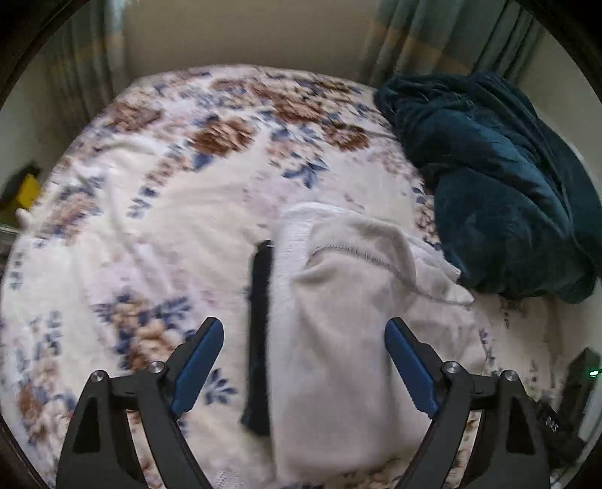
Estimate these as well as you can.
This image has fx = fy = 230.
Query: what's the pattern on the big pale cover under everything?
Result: It has a print of brown and blue flowers with leaves on a cream background.
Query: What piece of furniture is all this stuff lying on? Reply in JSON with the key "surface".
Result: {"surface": "bed"}
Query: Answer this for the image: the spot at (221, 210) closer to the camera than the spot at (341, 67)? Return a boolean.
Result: true
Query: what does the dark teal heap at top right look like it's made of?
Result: It looks like a soft, plush fabric.
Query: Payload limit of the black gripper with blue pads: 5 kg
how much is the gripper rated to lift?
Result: 5 kg
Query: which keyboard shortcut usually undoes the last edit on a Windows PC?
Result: Ctrl+Z
